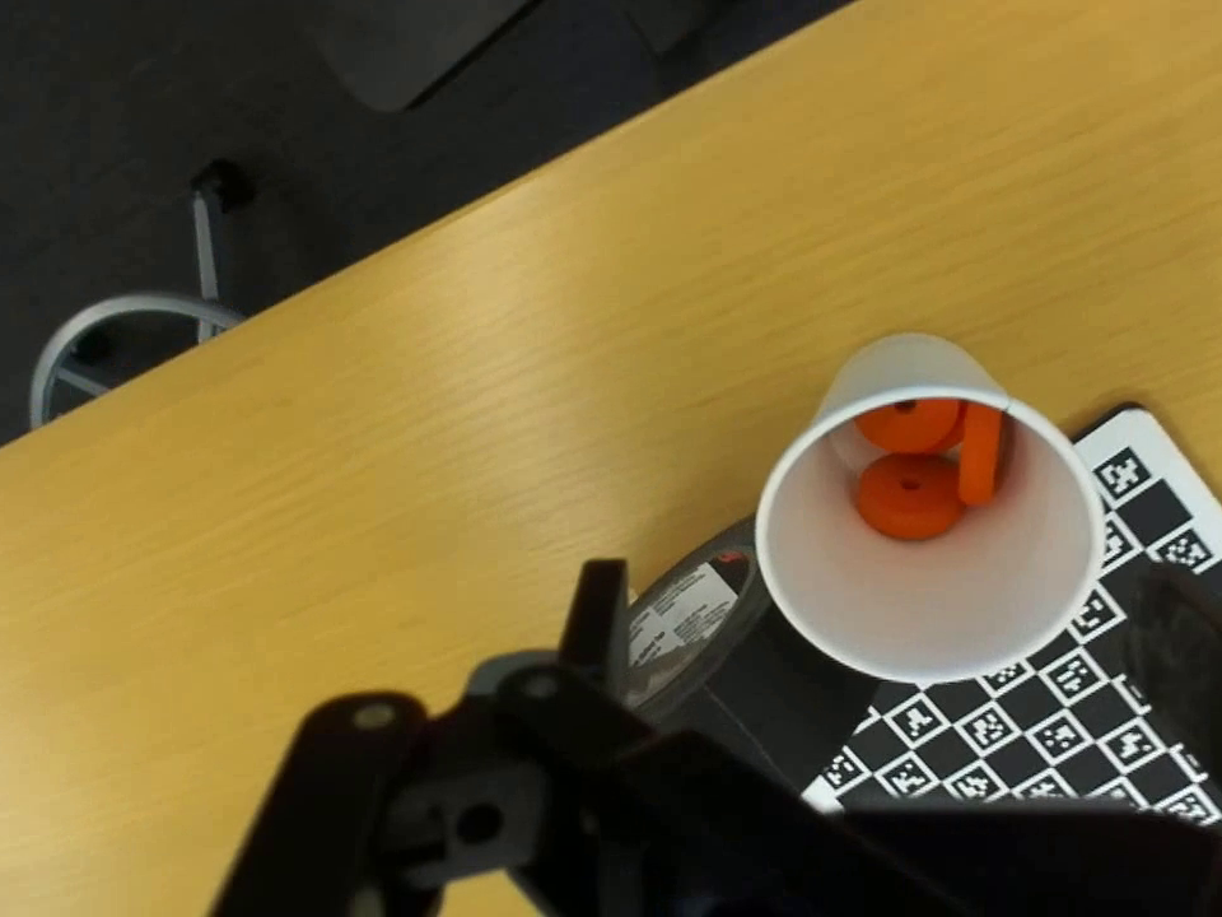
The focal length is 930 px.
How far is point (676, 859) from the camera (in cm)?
8.4
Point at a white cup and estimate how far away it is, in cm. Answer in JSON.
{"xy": [936, 609], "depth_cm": 28.7}
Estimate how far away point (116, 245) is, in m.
1.50
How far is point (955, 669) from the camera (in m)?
0.26
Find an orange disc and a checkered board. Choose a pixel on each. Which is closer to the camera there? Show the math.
Orange disc: pixel (908, 504), depth ≈ 31.8 cm
Checkered board: pixel (1038, 730), depth ≈ 37.6 cm
Compare the depths: 31.8 < 37.6
Closer to the camera: orange disc
